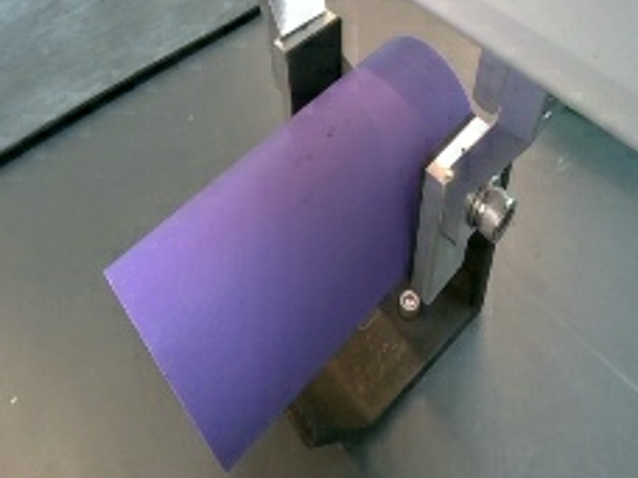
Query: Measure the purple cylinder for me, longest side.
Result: close to 9.9 cm
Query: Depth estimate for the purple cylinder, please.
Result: Around 10.9 cm.
